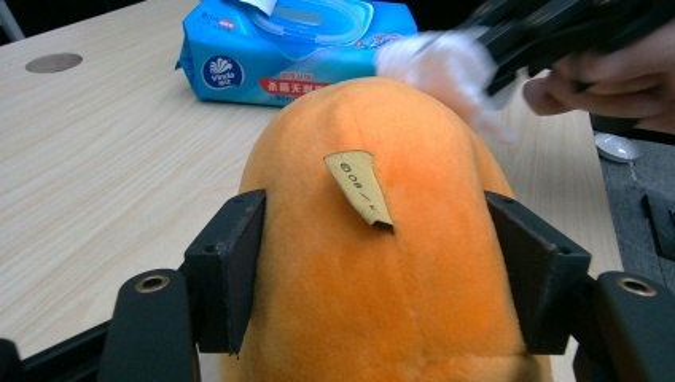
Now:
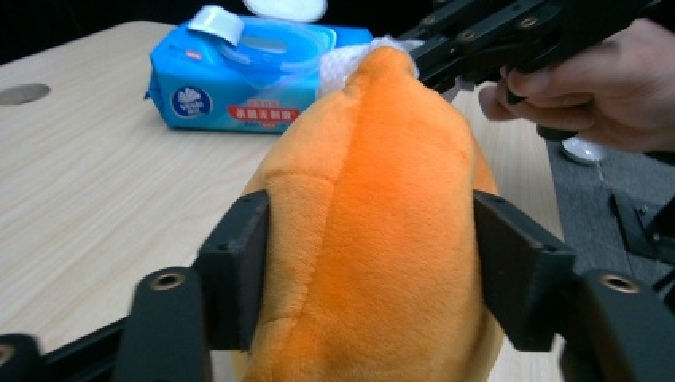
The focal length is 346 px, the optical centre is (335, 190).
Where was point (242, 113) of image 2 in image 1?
[274, 86]
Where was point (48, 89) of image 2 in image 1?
[80, 59]
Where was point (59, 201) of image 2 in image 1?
[90, 167]
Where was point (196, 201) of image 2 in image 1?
[226, 173]
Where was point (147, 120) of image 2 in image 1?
[177, 91]
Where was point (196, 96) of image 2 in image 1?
[228, 66]
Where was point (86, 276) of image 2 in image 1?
[116, 241]
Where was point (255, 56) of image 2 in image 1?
[289, 27]
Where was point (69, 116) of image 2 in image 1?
[100, 85]
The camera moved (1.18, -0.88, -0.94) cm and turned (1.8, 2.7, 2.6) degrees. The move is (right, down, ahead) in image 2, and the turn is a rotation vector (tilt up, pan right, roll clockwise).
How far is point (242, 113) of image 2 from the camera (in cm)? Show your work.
Same point in image 1: (274, 86)
Lens distortion: small
With the camera's turn undone = (274, 86) rotated by (-1.8, -2.7, -2.6) degrees = (253, 100)
Disparity in y = 100 - 113 = -13 px
Pixels from centre = 100 - 190 = -90 px
Depth = (focal length · move down - pixels from centre · move ahead) / disparity = (346 · (-0.88) - (-90) · (-0.94)) / (-13) = (-304.48 - 84.6) / (-13) = -389.08 / (-13) = 29.9 cm
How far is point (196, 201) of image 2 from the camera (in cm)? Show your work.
Same point in image 1: (226, 173)
Lens distortion: small
With the camera's turn undone = (226, 173) rotated by (-1.8, -2.7, -2.6) degrees = (207, 189)
Disparity in y = 189 - 201 = -12 px
Pixels from centre = 189 - 190 = -1 px
Depth = (focal length · move down - pixels from centre · move ahead) / disparity = (346 · (-0.88) - (-1) · (-0.94)) / (-12) = (-304.48 - 0.94) / (-12) = -305.42 / (-12) = 25.5 cm
